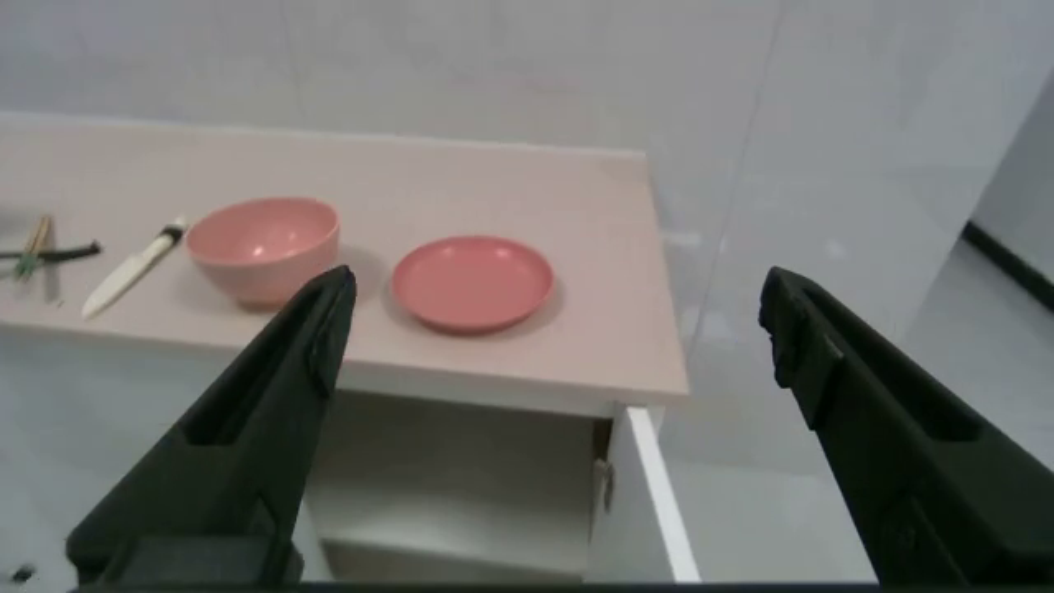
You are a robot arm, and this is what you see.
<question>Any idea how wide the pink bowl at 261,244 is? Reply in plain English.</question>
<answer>The pink bowl at 261,244 is approximately 0.144 m in width.</answer>
